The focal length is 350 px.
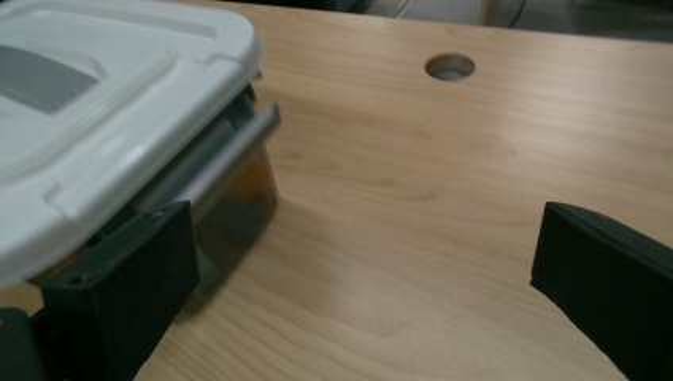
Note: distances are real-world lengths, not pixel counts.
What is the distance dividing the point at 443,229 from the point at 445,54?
0.217 m

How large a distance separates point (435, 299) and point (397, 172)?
104 millimetres

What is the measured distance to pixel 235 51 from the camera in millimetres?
161

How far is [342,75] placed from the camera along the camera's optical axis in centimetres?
36.6

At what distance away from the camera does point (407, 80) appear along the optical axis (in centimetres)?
34.4

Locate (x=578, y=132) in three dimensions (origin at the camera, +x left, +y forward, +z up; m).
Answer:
(-0.191, 0.270, 0.045)

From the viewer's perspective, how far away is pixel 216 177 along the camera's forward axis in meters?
0.150

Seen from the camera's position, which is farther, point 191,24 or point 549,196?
point 549,196

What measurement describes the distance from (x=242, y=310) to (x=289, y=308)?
3.2 cm

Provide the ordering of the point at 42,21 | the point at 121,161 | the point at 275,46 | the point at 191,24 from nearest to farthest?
the point at 121,161 → the point at 191,24 → the point at 42,21 → the point at 275,46

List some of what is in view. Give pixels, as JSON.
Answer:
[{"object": "storage box", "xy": [96, 102]}]

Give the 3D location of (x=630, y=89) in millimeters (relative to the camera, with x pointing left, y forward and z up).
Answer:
(-250, 290, 85)

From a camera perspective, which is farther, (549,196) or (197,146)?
(549,196)

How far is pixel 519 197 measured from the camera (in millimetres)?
240

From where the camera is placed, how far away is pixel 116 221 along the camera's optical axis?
0.127 meters

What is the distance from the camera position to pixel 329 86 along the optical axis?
1.169 ft

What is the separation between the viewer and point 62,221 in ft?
0.383

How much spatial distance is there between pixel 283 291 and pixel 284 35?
34.3cm
